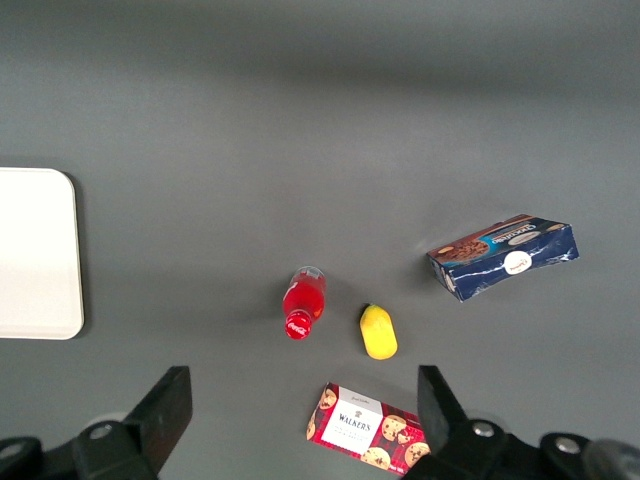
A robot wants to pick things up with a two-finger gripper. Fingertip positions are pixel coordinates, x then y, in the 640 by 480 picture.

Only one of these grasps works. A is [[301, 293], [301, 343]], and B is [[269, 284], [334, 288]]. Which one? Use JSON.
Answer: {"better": "A", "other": "misses"}

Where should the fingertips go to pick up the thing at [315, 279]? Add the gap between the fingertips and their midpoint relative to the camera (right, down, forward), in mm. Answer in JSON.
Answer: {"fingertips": [[268, 311], [332, 313]], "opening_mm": 74, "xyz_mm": [-28, 82, 442]}

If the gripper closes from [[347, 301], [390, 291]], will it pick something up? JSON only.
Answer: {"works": false, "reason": "misses"}

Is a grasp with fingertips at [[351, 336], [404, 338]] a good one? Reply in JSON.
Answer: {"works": true}

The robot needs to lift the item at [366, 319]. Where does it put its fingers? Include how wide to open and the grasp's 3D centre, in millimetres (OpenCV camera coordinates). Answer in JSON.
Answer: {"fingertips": [[355, 335], [398, 325]], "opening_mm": 66, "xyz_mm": [79, 136, 584]}

